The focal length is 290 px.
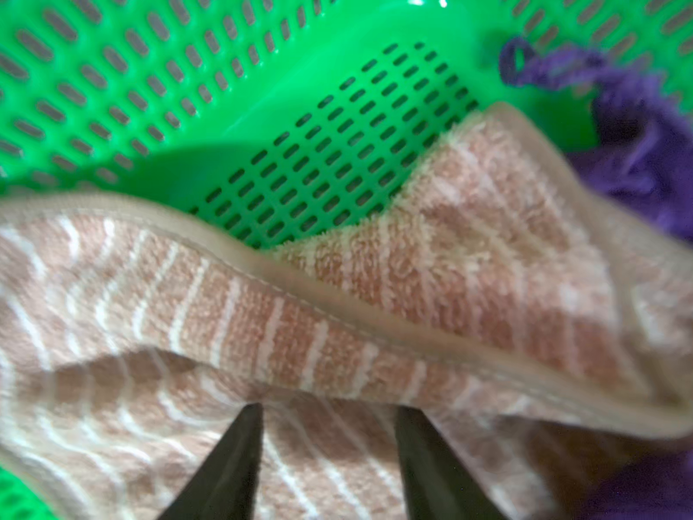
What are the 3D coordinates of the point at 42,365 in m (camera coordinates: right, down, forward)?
(-0.110, 0.035, 0.098)

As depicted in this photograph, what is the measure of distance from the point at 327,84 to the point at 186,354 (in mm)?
127

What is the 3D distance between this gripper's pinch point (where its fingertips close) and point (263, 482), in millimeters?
35

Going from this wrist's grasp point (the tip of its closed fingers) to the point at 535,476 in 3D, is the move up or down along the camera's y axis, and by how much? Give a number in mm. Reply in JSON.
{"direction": "down", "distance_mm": 18}

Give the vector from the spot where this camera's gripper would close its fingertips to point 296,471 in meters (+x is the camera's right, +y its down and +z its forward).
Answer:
(-0.012, 0.020, 0.007)

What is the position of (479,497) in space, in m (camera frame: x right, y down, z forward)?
(0.028, 0.048, 0.066)

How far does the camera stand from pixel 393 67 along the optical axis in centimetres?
14.3

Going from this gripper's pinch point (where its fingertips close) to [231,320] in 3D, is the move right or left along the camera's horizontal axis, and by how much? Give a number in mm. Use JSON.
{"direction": "left", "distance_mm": 26}

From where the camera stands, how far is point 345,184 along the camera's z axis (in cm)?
14.2

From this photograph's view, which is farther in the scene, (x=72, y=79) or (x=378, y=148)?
(x=378, y=148)

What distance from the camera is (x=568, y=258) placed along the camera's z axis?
0.305ft

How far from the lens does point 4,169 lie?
9.7 cm

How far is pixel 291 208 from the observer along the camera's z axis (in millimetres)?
141

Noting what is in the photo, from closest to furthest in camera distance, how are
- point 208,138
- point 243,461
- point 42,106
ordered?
point 243,461
point 42,106
point 208,138

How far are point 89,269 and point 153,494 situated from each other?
0.083 m

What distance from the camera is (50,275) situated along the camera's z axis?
0.304 feet

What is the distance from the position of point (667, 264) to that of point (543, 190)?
1.71 inches

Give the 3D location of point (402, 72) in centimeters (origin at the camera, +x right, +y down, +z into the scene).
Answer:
(2.7, -8.6, 14.4)

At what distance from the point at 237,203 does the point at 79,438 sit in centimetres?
10.3

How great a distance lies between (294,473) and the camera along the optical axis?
4.05 inches

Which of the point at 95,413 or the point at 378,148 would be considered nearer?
the point at 95,413

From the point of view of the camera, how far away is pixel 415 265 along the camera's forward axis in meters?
0.091

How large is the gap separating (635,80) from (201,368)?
0.548ft

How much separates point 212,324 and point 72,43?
0.096m

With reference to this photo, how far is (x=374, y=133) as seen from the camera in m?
0.143

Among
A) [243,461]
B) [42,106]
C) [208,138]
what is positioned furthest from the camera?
[208,138]

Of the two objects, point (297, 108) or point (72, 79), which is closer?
point (72, 79)
